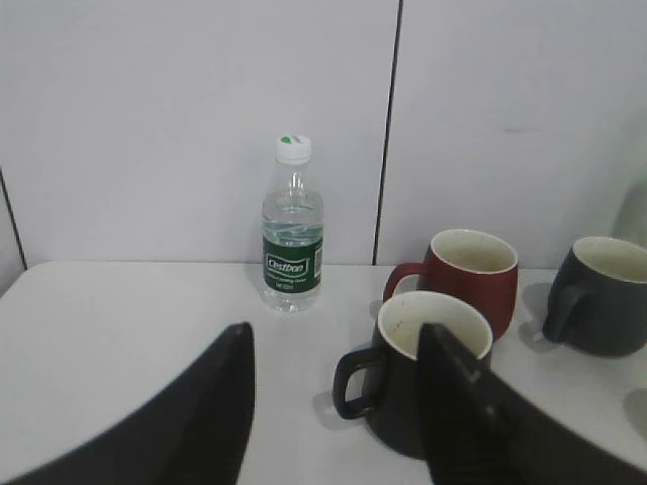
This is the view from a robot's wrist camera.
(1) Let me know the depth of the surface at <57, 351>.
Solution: Somewhere near 18 in.
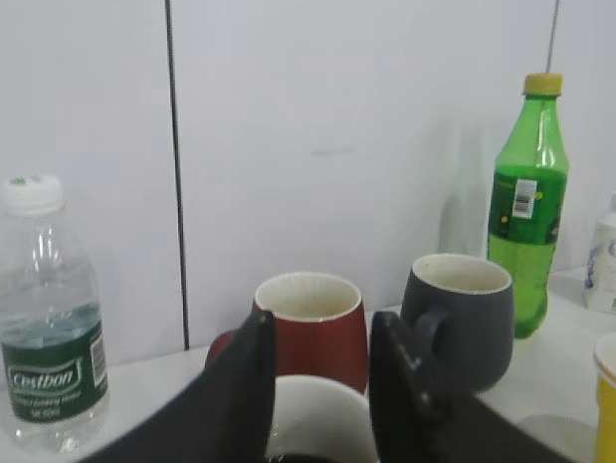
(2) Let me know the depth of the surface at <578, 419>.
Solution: Somewhere near 14 in.
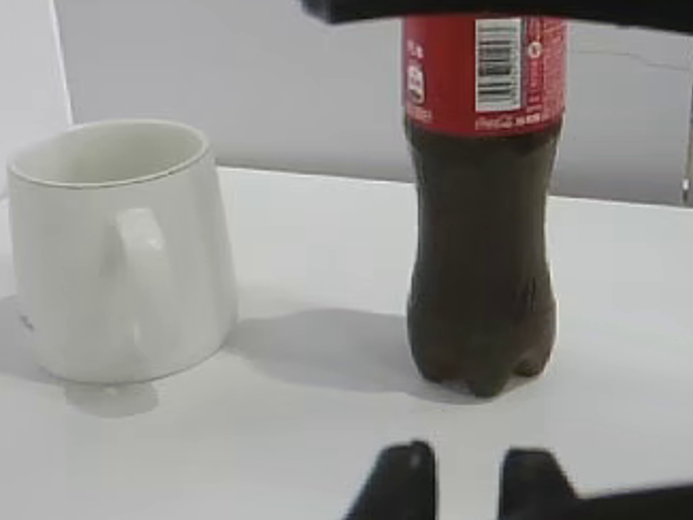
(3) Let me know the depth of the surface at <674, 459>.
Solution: Somewhere near 15 in.
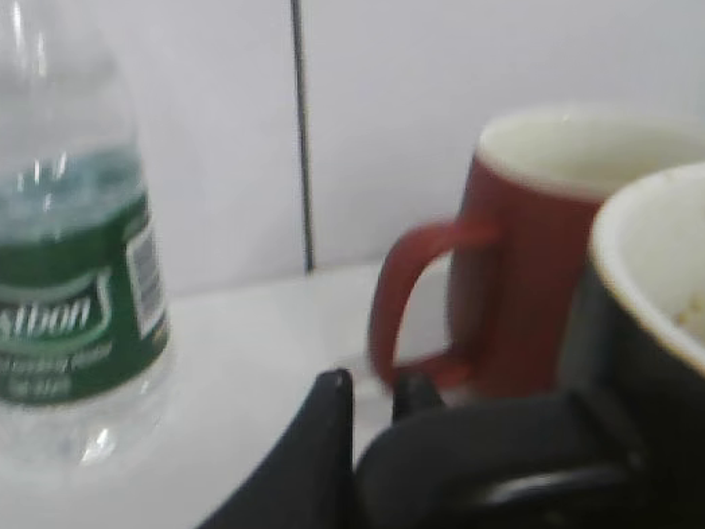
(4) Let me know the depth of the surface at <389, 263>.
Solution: Somewhere near 8 in.
